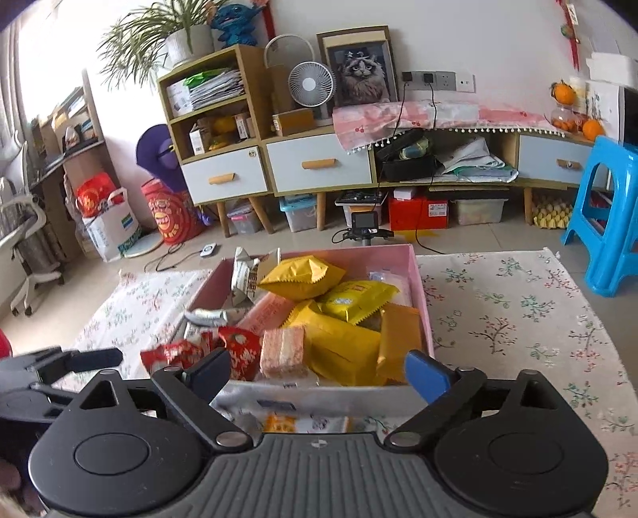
Between the point at (439, 330) and the point at (217, 195), the more distant from the lens is the point at (217, 195).
The vector from the point at (439, 330) to the wafer pack seen at (283, 351) has a length of one hundred sixty-seven millimetres.
The depth of the wafer pack seen at (283, 351) is two hundred twenty-two millimetres.
In the real scene, the point at (211, 61) and the red packet seen at (239, 354) are separated by one thousand one hundred nineteen millimetres, point to point.
